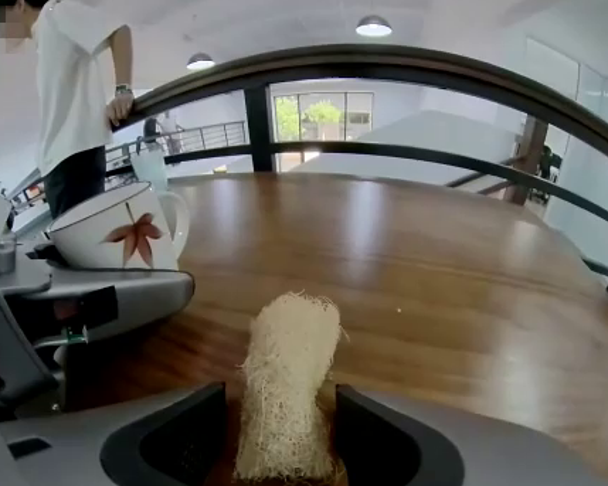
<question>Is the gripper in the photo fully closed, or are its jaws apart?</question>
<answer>The jaws of the gripper are apart, with an object between them.</answer>
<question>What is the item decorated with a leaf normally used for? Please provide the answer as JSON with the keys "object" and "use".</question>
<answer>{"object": "mug", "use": "holding beverages for drinking"}</answer>
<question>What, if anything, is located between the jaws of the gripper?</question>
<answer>A pale, fibrous object resembling a loofah scrubber is between the jaws of the gripper.</answer>
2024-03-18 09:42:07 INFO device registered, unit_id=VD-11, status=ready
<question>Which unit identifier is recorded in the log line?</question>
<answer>The unit identifier recorded in the log line is VD-11.</answer>
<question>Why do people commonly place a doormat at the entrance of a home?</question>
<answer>People commonly place a doormat at the entrance so that dirt and moisture can be wiped from shoes before entering.</answer>
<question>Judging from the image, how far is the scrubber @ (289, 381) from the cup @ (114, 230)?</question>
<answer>~12.4 centimetres</answer>
